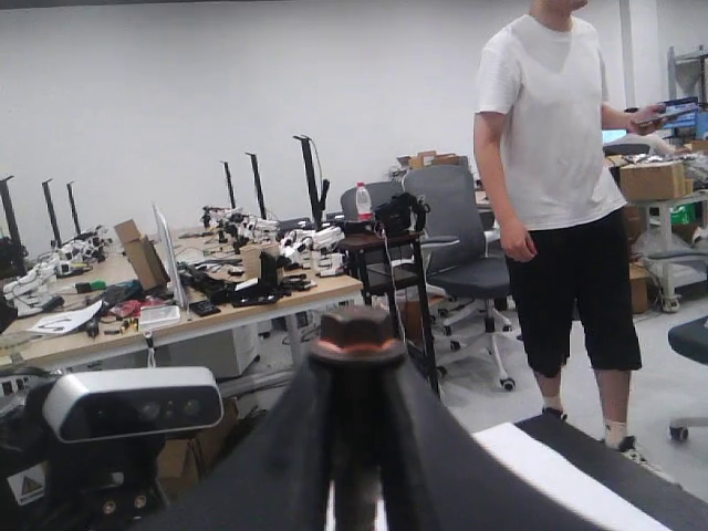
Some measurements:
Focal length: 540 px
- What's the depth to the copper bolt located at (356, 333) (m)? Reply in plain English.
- From the lens, the copper bolt located at (356, 333) is about 0.11 m away.
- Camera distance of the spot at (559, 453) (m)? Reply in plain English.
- Judging by eye, the spot at (559, 453) is 0.76 m from the camera.
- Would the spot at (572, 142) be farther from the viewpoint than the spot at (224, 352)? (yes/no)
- no
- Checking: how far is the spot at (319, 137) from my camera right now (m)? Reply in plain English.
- From the viewpoint of this photo, the spot at (319, 137) is 4.65 m away.
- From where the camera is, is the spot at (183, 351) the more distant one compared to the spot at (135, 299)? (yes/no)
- yes
